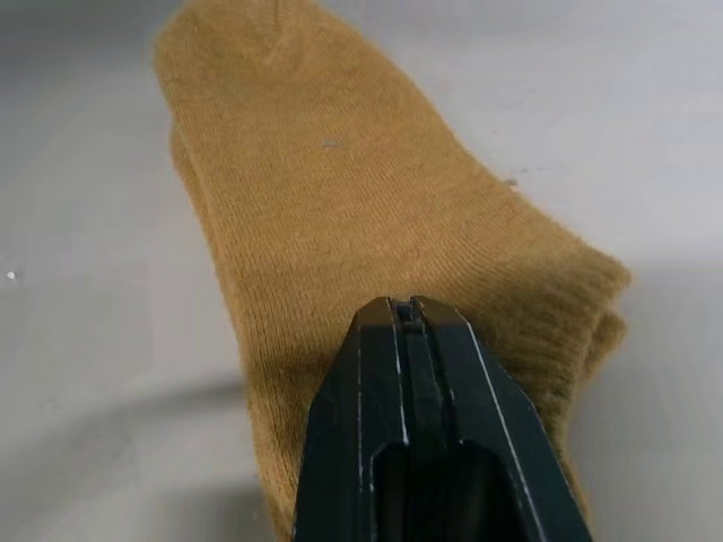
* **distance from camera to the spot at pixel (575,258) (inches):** 4
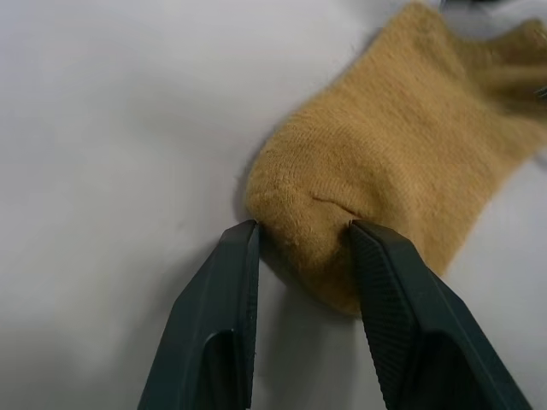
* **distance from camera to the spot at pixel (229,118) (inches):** 5
